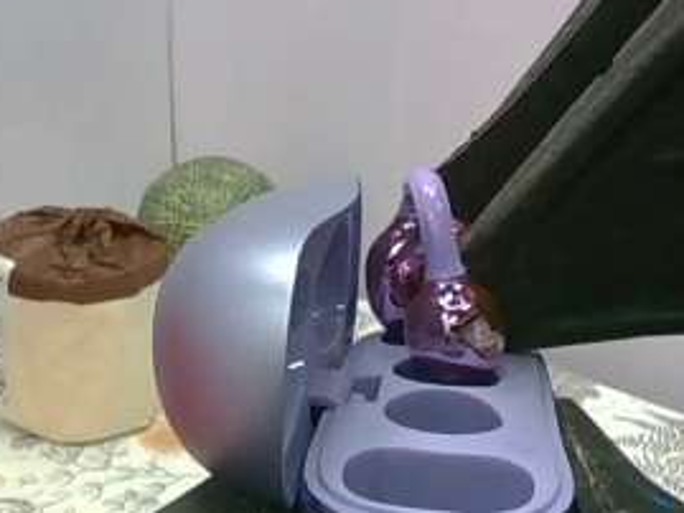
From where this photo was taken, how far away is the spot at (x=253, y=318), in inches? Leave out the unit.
3.6
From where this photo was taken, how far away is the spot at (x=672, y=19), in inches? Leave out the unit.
4.5
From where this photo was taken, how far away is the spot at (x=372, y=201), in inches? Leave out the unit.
34.2
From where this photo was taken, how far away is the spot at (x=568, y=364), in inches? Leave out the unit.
31.4
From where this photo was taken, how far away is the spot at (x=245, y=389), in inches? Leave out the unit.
3.5
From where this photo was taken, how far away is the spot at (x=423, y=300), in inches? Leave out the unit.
4.9
